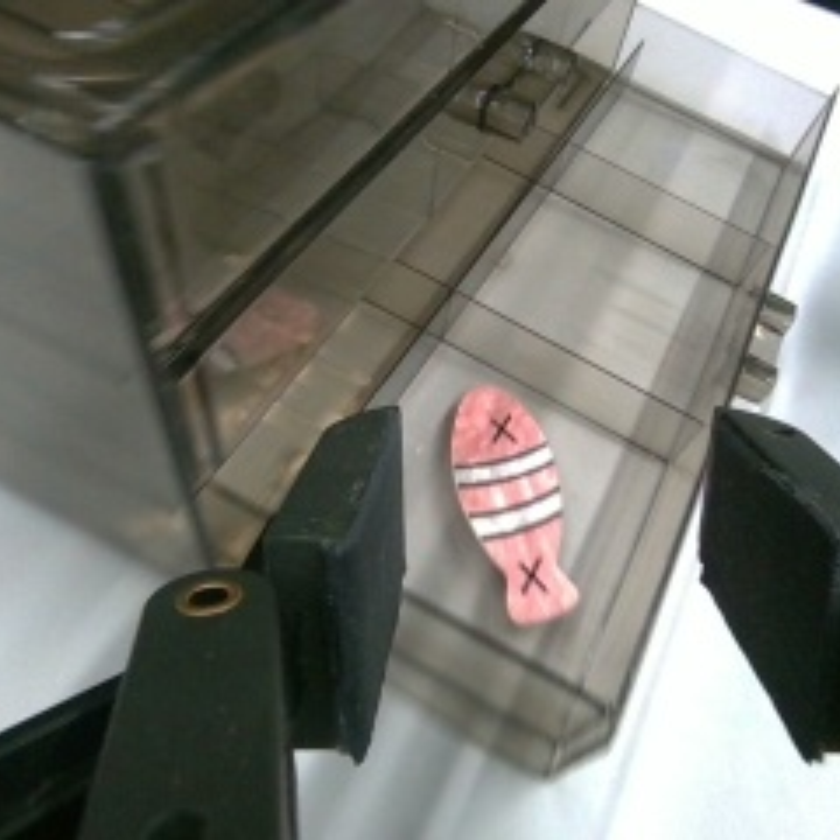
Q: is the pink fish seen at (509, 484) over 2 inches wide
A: No.
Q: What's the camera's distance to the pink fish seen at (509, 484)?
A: 16.3 centimeters.
